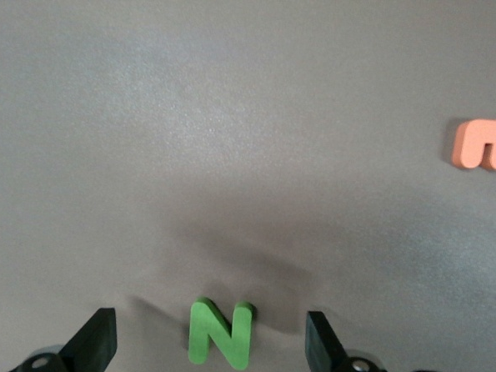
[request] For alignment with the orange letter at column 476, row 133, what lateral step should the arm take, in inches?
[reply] right: 4 in
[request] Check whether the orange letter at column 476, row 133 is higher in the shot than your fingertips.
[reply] yes
